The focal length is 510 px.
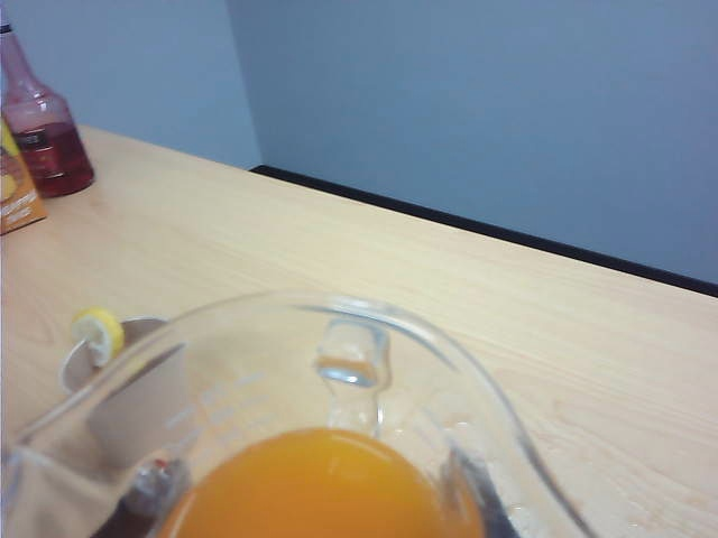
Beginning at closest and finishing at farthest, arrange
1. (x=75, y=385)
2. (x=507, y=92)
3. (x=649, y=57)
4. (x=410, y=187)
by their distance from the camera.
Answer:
1. (x=75, y=385)
2. (x=649, y=57)
3. (x=507, y=92)
4. (x=410, y=187)

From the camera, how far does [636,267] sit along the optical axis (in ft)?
5.444

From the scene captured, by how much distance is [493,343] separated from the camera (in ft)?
1.475

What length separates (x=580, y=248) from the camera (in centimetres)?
176.0

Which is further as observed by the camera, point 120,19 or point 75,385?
point 120,19

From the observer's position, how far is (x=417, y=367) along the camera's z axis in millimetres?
437

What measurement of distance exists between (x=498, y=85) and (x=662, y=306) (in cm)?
133.5

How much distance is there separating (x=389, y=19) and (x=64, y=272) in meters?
1.546

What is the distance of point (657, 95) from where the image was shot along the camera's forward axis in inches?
53.25

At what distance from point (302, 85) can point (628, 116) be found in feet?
4.499

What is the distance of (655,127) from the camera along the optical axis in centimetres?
139.5

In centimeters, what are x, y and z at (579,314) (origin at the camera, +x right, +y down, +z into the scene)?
(19.7, 4.3, 47.2)

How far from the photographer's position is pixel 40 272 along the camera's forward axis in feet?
1.996

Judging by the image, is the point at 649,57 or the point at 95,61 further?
the point at 95,61

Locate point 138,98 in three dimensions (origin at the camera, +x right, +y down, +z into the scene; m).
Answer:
(-0.931, -0.695, 2.104)

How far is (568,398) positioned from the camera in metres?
0.393

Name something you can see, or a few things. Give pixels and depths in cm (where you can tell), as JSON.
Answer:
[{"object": "red bottle", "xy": [39, 135], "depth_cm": 73.8}, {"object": "juice", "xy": [321, 488]}]

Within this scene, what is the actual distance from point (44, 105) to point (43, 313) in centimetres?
36.6
